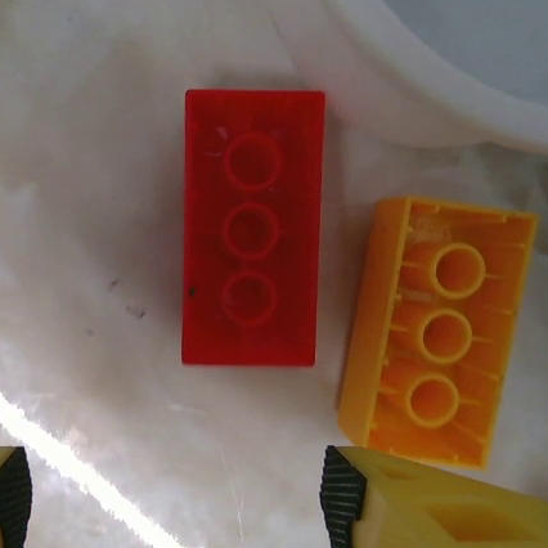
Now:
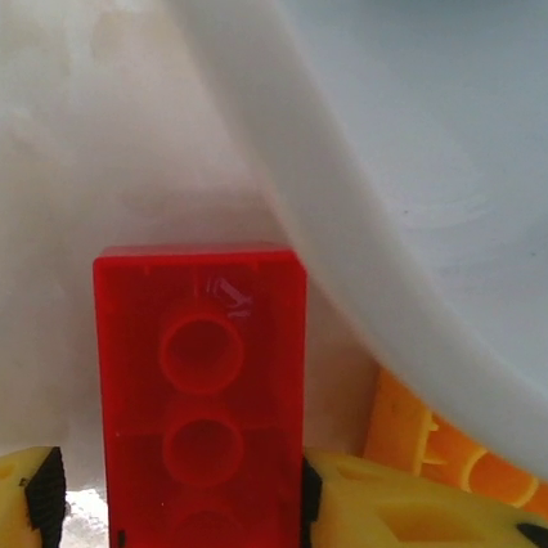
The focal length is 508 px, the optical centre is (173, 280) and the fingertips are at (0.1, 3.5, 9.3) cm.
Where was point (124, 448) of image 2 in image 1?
[197, 240]
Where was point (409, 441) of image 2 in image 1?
[391, 248]
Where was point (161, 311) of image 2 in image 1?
[228, 131]
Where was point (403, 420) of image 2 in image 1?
[388, 235]
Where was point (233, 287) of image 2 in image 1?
[274, 119]
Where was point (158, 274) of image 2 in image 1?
[226, 104]
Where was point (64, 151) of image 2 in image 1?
[160, 49]
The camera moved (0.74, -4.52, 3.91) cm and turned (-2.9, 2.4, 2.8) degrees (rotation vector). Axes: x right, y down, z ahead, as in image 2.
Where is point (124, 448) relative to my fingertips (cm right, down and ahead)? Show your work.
Same point in image 1: (197, 240)
Lens distortion: small
Corrected for the turn = (197, 240) rotated by (2.9, -2.4, -2.8) degrees = (173, 213)
Shift in y = 213 - 448 = -235 px
Pixels from centre = 213 - 280 = -67 px
Depth = (focal length * move down - pixels from centre * move ahead) / shift = (508 * (-4.52) - (-67) * 3.91) / (-235) = (-2296.16 - (-261.97)) / (-235) = -2034.19 / (-235) = 8.7 cm
Right of the camera = (x - centre x) * depth / focal length = (124 - 173) * 8.7 / 508 = -0.8 cm
Down from the camera = (y - centre y) * depth / focal length = (448 - 280) * 8.7 / 508 = 2.9 cm
Offset = (right, down, depth) - fingertips = (-0.8, 2.9, 8.7) - (0.1, 3.5, 9.3) = (-0.9, -0.6, -0.6) cm
Between the fingers? yes
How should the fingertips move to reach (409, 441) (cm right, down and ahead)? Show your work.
Same point in image 1: (391, 248)
Lens distortion: small
Corrected for the turn = (391, 248) rotated by (2.9, -2.4, -2.8) degrees = (365, 213)
Shift in y = 213 - 441 = -228 px
Pixels from centre = 213 - 280 = -67 px
Depth = (focal length * move down - pixels from centre * move ahead) / shift = (508 * (-4.52) - (-67) * 3.91) / (-228) = (-2296.16 - (-261.97)) / (-228) = -2034.19 / (-228) = 8.9 cm
Right of the camera = (x - centre x) * depth / focal length = (409 - 173) * 8.9 / 508 = 4.1 cm
Down from the camera = (y - centre y) * depth / focal length = (441 - 280) * 8.9 / 508 = 2.8 cm
Offset = (right, down, depth) - fingertips = (4.1, 2.8, 8.9) - (0.1, 3.5, 9.3) = (4.0, -0.7, -0.4) cm
Between the fingers? maybe
